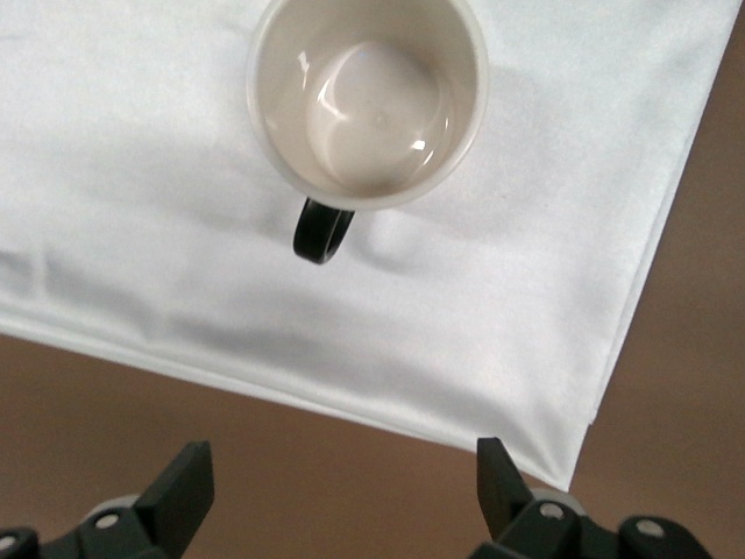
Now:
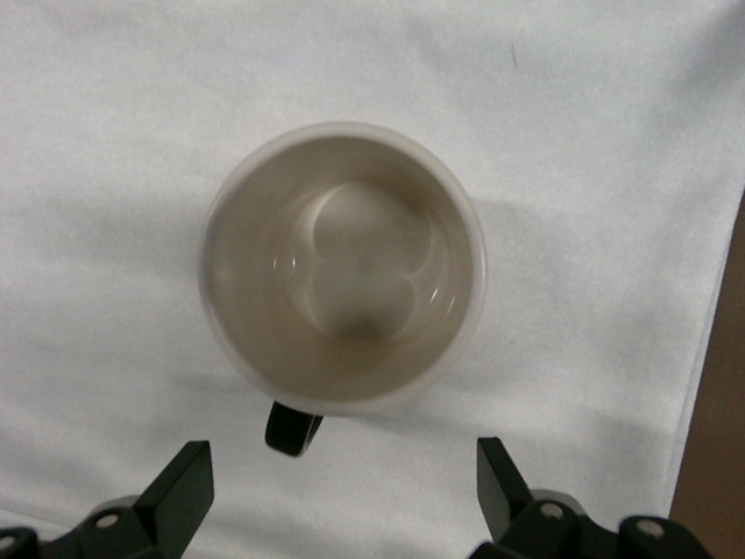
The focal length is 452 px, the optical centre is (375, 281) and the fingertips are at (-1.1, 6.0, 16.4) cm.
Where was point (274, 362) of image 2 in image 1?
[305, 174]
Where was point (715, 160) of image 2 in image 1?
[699, 28]
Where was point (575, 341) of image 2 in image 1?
[558, 198]
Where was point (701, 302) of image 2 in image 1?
[670, 159]
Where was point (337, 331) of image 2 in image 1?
[350, 179]
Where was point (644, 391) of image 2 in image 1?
[613, 238]
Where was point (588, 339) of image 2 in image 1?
[569, 195]
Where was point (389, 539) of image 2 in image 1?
[390, 360]
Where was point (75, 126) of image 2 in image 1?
out of view
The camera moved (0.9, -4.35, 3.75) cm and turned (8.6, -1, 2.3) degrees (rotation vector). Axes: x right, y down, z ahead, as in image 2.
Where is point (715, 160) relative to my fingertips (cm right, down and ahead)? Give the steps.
Match in image 1: (699, 28)
Lens distortion: small
With the camera's turn undone = (699, 28) rotated by (-8.6, 1, -2.3) degrees = (679, 97)
Parallax in y = 97 - 160 = -63 px
Pixels from centre = 97 - 281 = -184 px
Depth = (focal length · move down - pixels from centre · move ahead) / parallax = (452 · (-4.35) - (-184) · 3.75) / (-63) = (-1966.2 - (-690)) / (-63) = -1276.2 / (-63) = 20.3 cm
Right of the camera ≈ 15.5 cm
Down from the camera ≈ -5.5 cm
Offset = (right, down, depth) - fingertips = (15.5, -5.5, 20.3) - (-1.1, 6.0, 16.4) = (16.6, -11.5, 3.9) cm
Between the fingers? no
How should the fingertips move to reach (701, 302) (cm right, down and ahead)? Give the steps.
Match in image 1: (670, 159)
Lens distortion: small
With the camera's turn undone = (670, 159) rotated by (-8.6, 1, -2.3) degrees = (668, 217)
Parallax in y = 217 - 302 = -85 px
Pixels from centre = 217 - 281 = -64 px
Depth = (focal length · move down - pixels from centre · move ahead) / parallax = (452 · (-4.35) - (-64) · 3.75) / (-85) = (-1966.2 - (-240)) / (-85) = -1726.2 / (-85) = 20.3 cm
Right of the camera ≈ 14.8 cm
Down from the camera ≈ 1.0 cm
Offset = (right, down, depth) - fingertips = (14.8, 1.0, 20.3) - (-1.1, 6.0, 16.4) = (15.9, -5.0, 3.9) cm
Between the fingers? no
